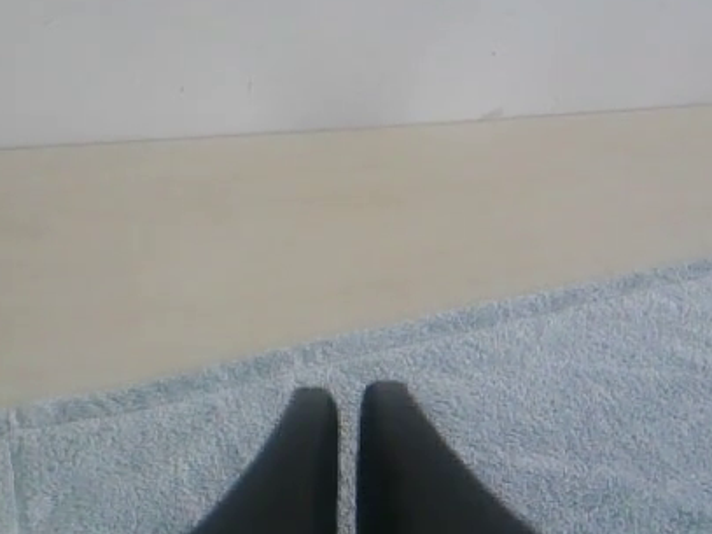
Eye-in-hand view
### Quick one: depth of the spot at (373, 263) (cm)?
61.9cm.

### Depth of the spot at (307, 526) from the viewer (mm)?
79mm.

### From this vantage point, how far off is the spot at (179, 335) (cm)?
55.0cm.

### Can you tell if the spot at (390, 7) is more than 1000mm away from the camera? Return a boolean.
False

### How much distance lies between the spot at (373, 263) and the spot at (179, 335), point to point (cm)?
15.0cm.

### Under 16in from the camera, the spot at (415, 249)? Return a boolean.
False

